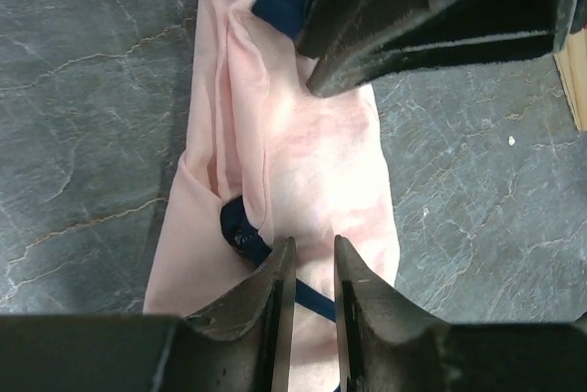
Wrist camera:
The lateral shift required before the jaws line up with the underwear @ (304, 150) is 0.004 m left.
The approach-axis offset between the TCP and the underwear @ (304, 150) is 0.032 m.
